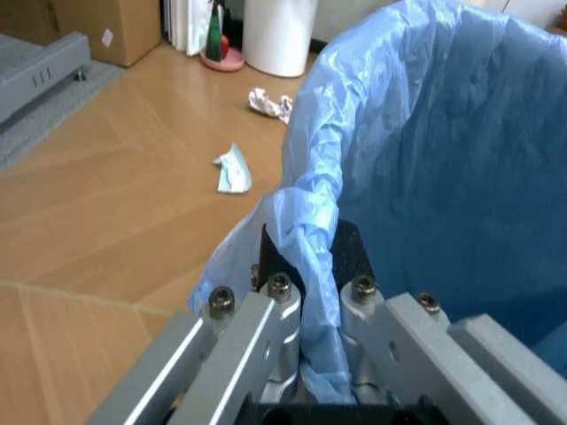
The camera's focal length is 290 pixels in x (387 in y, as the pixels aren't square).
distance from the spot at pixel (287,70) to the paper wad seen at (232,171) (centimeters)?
74.3 centimeters

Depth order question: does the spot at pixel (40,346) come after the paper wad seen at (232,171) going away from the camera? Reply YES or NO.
NO

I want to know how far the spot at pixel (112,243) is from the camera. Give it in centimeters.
56.8 centimeters

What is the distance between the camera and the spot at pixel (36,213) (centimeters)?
57.8 centimeters

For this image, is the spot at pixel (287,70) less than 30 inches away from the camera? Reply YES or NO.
NO

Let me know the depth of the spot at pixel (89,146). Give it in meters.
0.751 meters

